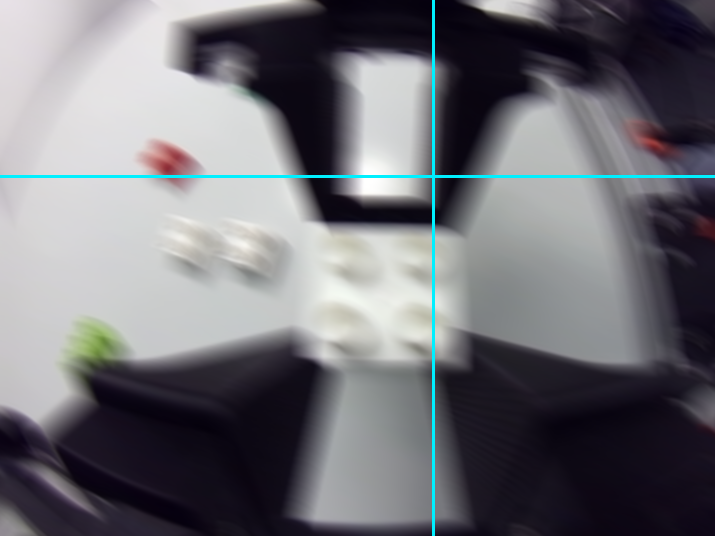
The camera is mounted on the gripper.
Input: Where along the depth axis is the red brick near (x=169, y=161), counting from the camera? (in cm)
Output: approximately 27 centimetres
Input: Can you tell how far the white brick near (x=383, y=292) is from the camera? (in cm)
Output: approximately 7 centimetres
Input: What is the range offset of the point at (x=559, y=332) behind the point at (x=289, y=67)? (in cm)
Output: approximately 12 centimetres
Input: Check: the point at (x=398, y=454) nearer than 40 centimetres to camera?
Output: yes
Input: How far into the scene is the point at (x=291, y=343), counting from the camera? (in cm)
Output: approximately 8 centimetres
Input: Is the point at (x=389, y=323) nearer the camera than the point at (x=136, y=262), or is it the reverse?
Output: the point at (x=389, y=323)
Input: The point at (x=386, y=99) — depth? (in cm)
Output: approximately 29 centimetres
